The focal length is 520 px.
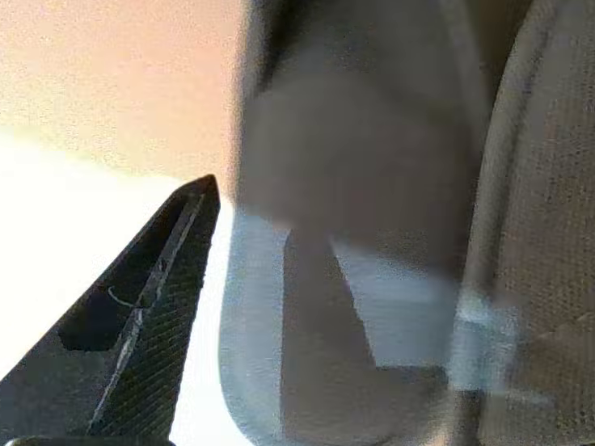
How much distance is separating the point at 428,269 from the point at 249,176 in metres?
0.053

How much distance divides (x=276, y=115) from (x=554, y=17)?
2.86 inches

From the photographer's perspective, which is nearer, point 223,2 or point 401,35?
point 401,35

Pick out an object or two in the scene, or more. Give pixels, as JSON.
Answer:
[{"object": "slippers", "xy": [586, 201]}]

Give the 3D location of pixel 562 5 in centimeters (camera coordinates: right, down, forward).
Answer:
(5.9, -4.9, 10.7)

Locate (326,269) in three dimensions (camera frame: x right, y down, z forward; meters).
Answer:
(0.008, 0.011, 0.129)

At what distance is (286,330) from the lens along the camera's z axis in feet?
0.421

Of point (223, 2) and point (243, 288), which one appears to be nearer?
point (243, 288)

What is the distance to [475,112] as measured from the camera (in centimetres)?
12.4

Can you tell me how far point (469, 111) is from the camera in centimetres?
12.5

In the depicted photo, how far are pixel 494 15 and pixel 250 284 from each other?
0.303 feet

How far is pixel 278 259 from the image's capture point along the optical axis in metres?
0.133

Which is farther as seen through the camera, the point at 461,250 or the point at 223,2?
the point at 223,2

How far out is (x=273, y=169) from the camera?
0.139 metres

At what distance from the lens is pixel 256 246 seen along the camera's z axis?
13.5 centimetres

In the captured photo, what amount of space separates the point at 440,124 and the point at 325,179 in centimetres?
3.3

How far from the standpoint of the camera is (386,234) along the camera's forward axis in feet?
0.416

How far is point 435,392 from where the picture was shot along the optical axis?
0.117 metres
